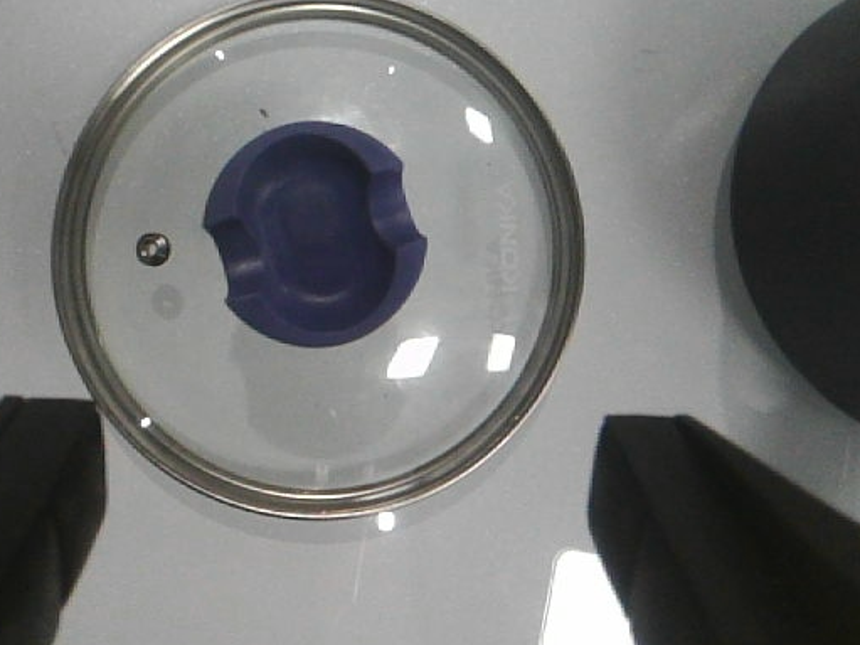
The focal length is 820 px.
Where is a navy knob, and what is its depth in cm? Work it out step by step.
Pixel: (312, 229)
Edges: (280, 127), (348, 340)
Size in pixels = √((348 − 280)² + (340 − 127)²) = 224 px
True size ≈ 6.2 cm
Depth = focal length × true size ÷ size in pixels = 820 × 6.2 ÷ 224 = 22.7 cm
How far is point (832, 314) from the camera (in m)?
0.23
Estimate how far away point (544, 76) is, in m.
0.29
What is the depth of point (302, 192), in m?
0.23
